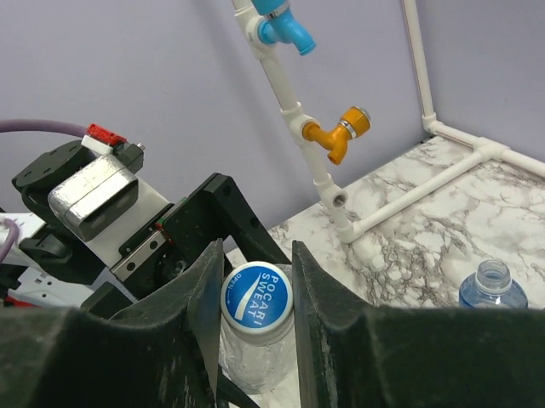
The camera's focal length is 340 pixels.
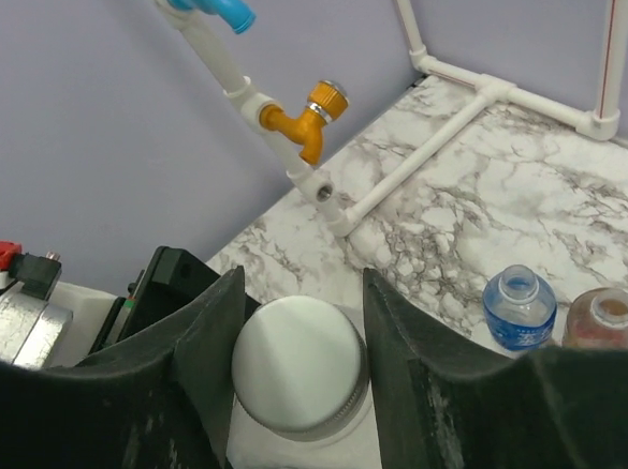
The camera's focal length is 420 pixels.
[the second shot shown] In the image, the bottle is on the right.
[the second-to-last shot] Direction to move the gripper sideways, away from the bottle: left.
